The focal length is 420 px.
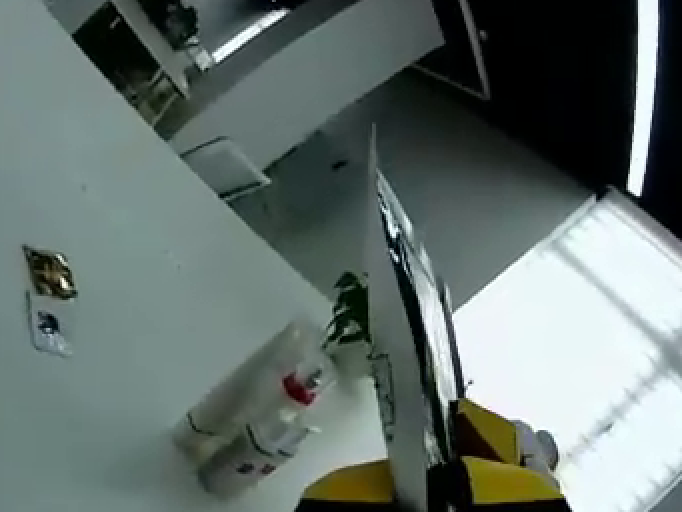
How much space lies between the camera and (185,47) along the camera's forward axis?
3821 millimetres

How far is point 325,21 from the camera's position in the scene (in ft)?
8.822

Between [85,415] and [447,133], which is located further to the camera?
[447,133]

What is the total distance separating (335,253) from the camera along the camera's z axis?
332.3 cm

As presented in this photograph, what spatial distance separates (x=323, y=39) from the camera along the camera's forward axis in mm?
2765

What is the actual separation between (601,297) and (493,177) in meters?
1.283

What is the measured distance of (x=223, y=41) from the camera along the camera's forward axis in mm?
5679

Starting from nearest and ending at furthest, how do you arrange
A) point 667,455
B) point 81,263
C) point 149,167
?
point 81,263, point 149,167, point 667,455

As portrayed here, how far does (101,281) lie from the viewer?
0.459 metres

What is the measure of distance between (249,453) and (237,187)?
4.480 feet

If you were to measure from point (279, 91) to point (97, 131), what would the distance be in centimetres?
239.6

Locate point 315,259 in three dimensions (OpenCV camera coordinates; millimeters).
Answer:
(-209, 23, 3379)

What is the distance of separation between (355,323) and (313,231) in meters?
2.437

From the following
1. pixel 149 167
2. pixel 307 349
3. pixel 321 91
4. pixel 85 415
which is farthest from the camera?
pixel 321 91

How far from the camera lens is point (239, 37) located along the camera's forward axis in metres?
5.677

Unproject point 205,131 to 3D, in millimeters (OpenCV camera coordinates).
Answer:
(-1008, -885, 2852)

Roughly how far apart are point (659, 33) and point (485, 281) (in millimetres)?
1920

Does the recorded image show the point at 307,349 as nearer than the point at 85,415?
No

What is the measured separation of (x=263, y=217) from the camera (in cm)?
385.8

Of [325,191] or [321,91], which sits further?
[325,191]

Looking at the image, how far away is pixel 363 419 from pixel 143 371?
0.708 meters

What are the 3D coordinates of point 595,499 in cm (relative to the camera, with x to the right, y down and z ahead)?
(136.5, 139.7, 177.4)

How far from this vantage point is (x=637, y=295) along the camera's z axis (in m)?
2.215
